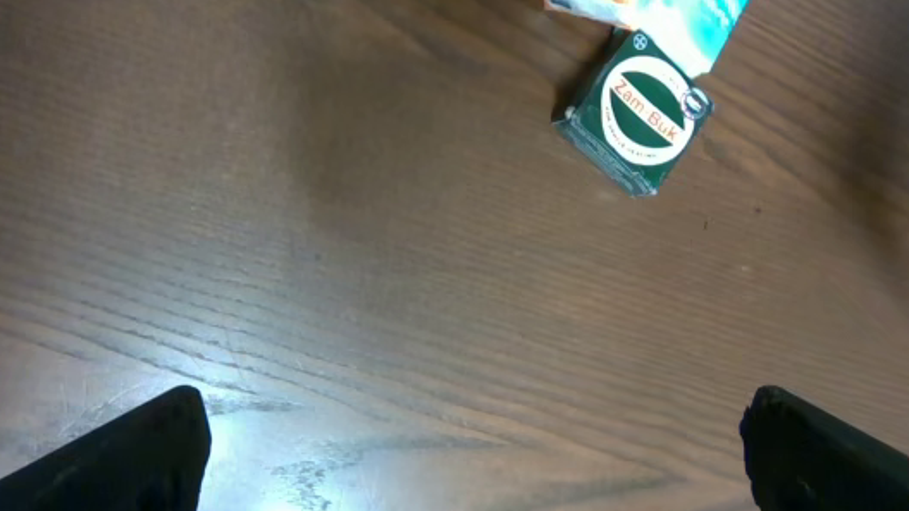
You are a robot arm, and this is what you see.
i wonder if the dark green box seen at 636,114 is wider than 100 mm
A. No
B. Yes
A
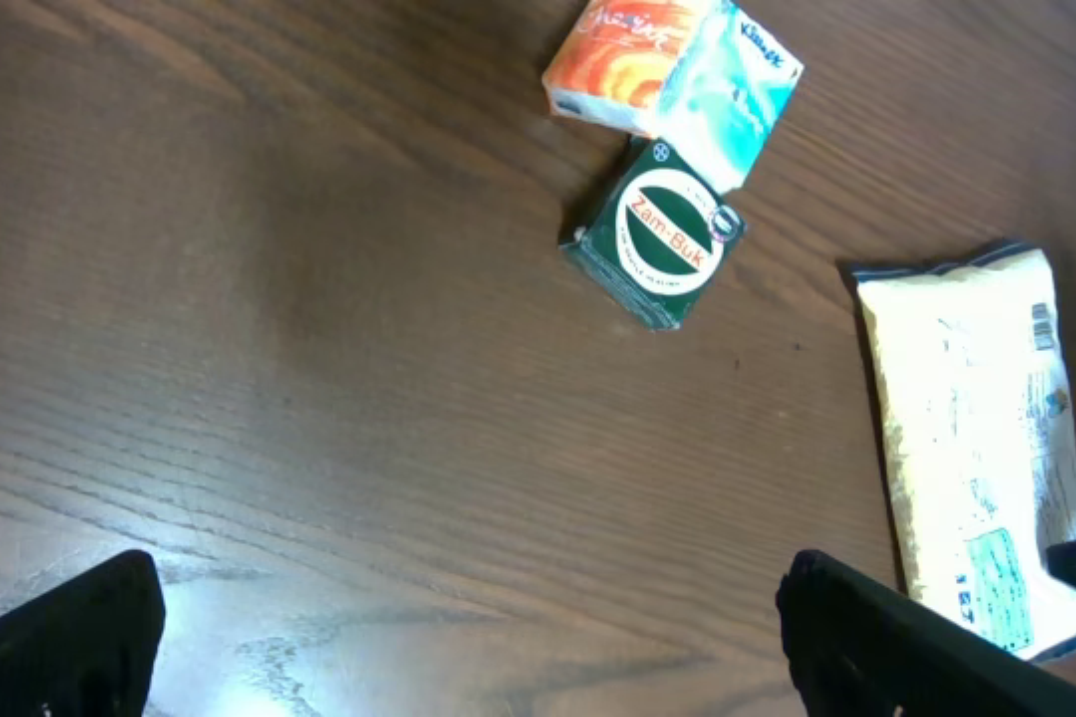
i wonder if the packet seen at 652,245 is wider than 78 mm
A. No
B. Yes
A
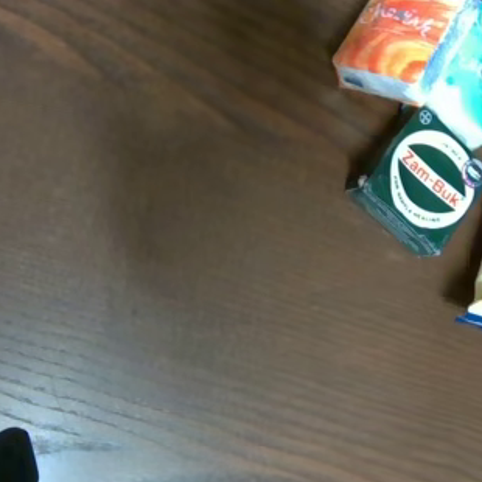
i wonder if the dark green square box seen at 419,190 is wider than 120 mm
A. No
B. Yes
A
